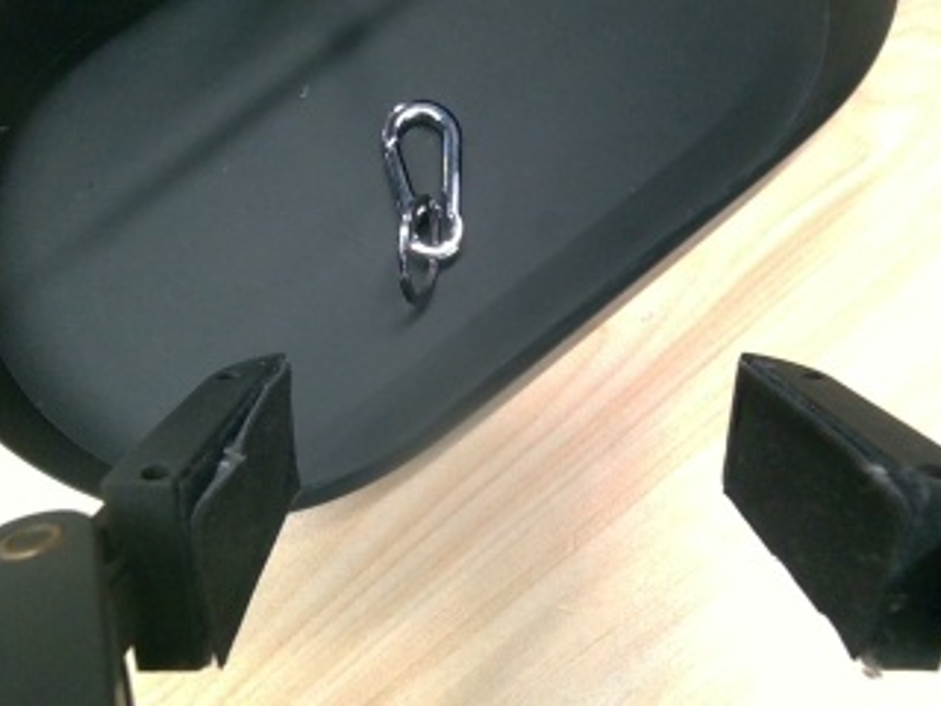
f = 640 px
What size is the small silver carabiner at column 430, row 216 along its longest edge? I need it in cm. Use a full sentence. From one end to the other, the small silver carabiner at column 430, row 216 is roughly 5.8 centimeters.
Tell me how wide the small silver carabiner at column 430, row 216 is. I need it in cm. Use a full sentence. A grasp on the small silver carabiner at column 430, row 216 requires a jaw opening of about 1.9 centimeters.
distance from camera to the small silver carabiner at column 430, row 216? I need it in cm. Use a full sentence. The z-distance from the camera to the small silver carabiner at column 430, row 216 is 19.2 centimeters.
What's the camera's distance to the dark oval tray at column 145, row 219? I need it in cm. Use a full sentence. From the lens, the dark oval tray at column 145, row 219 is about 18.2 centimeters away.
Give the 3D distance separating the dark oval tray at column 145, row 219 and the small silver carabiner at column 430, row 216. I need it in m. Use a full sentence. From the dark oval tray at column 145, row 219 to the small silver carabiner at column 430, row 216 it is 0.082 meters.
